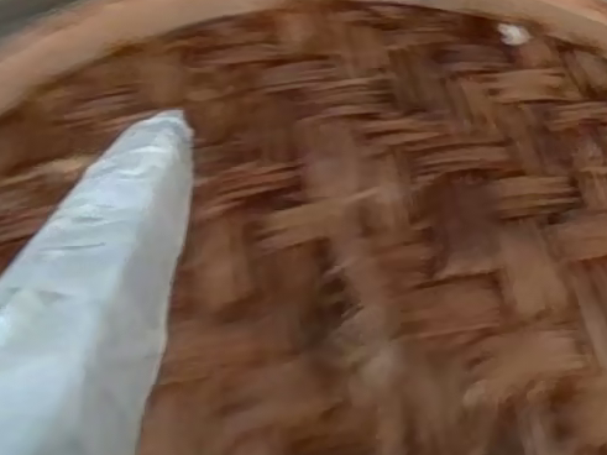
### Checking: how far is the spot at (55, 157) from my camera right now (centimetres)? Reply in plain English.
From where the picture was taken, the spot at (55, 157) is about 20.0 cm away.

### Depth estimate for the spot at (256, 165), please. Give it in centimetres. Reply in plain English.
The depth of the spot at (256, 165) is 19.0 cm.

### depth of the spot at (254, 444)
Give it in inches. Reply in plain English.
The camera is separated from the spot at (254, 444) by 6.0 in.

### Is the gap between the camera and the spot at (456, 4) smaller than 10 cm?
no

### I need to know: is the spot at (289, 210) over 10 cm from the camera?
yes

